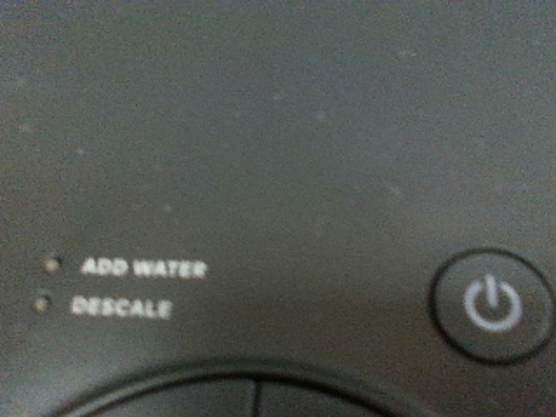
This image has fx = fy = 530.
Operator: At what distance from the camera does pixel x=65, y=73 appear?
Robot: About 3.0 inches from the camera.
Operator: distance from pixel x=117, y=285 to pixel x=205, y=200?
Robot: My estimate is 0.6 inches.
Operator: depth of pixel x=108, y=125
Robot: Pixel x=108, y=125 sits about 2.8 inches away.
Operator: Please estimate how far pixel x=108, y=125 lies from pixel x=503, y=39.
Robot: Best guess: 2.1 inches.
